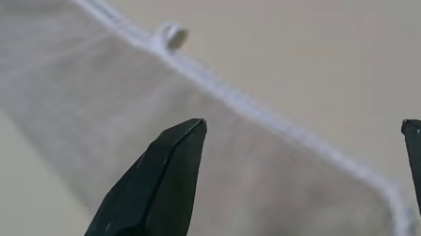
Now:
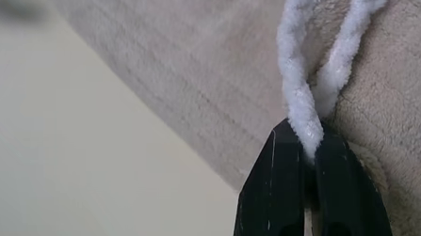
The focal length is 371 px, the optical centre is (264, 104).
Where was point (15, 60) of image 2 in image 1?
out of view
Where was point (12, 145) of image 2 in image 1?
out of view
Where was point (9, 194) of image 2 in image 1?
out of view
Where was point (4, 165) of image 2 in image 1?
out of view
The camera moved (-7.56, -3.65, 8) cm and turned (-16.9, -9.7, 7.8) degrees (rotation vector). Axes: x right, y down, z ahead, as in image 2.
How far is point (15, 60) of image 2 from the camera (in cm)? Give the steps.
Same point in image 1: out of view, so can't triangulate
Depth ≈ 24.4 cm
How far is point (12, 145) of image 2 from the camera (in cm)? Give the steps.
Same point in image 1: out of view, so can't triangulate
Depth ≈ 21.3 cm
